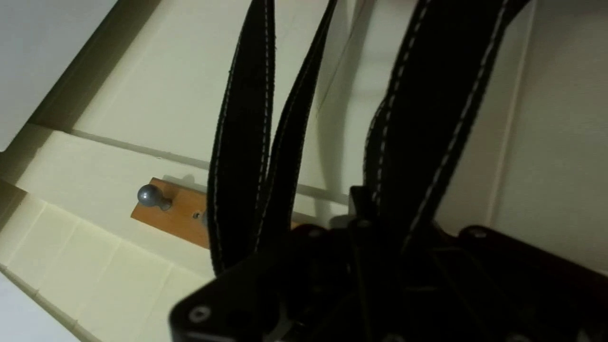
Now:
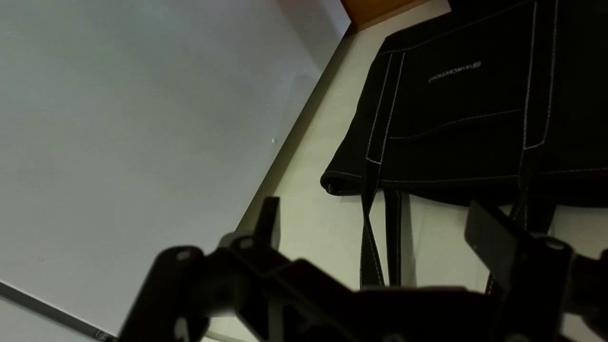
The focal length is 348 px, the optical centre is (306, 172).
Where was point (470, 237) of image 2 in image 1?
on the gripper
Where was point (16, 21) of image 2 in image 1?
out of view
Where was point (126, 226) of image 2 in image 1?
out of view
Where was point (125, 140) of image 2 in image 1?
out of view
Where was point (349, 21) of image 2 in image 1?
out of view
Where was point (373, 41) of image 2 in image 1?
out of view
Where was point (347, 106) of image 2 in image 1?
out of view
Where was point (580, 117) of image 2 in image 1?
out of view
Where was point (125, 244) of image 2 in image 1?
out of view
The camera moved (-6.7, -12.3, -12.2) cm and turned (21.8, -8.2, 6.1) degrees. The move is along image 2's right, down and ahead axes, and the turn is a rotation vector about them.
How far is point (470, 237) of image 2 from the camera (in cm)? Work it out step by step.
In image 1: it moves with the camera, so can't triangulate
Depth by eye ≈ 15.8 cm
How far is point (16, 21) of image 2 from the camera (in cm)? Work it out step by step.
In image 1: out of view, so can't triangulate
Depth by eye ≈ 47.4 cm
